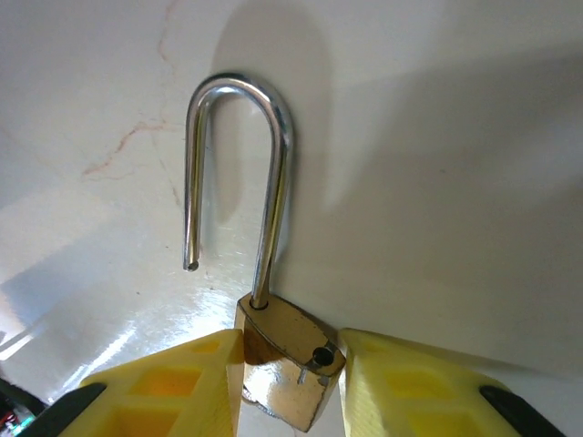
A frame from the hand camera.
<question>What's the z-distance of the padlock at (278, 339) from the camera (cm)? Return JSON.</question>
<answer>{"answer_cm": 8.5}</answer>
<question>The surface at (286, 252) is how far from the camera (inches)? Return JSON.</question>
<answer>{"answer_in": 3.4}</answer>
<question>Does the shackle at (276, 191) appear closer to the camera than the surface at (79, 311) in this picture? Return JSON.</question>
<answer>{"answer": true}</answer>
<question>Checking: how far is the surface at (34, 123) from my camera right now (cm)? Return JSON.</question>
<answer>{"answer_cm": 10.8}</answer>
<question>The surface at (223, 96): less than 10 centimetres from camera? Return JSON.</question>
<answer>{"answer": true}</answer>
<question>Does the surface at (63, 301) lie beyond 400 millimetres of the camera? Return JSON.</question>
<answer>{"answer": false}</answer>
